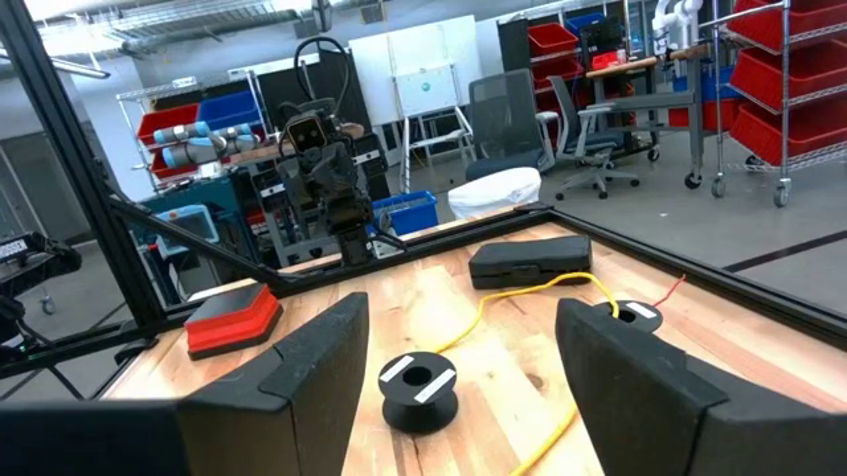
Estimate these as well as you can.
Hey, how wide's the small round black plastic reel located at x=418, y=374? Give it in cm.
5.7 cm

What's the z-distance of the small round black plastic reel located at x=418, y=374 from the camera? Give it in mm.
379 mm

